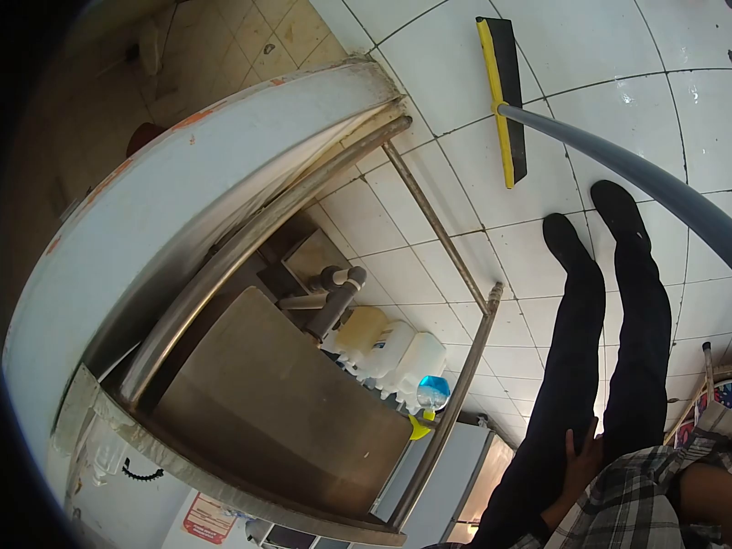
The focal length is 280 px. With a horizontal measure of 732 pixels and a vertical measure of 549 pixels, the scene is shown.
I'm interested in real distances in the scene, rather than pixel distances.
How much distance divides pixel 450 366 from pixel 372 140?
129.6 centimetres

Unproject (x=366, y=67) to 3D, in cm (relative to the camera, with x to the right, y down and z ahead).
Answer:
(-2.6, -48.7, 53.4)

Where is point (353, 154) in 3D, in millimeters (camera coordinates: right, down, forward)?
(-30, -223, 492)

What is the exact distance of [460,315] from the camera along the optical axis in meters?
1.10

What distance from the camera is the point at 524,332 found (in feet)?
3.05

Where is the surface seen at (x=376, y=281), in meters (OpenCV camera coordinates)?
(0.045, 0.033, 1.278)

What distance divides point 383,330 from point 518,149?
1.06 metres

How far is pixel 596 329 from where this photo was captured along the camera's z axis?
0.45 meters

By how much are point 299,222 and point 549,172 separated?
1.04 m

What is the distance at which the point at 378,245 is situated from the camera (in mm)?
1060

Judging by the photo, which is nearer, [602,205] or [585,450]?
[585,450]

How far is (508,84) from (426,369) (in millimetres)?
1211

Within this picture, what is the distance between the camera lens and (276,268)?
143.2 cm

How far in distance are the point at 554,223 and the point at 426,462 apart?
0.68m

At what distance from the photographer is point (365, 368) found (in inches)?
54.06

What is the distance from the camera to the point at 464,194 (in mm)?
705

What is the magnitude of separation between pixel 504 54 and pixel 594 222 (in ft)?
1.50

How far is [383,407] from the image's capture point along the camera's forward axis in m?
0.55

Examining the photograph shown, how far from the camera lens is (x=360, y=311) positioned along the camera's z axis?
4.869ft
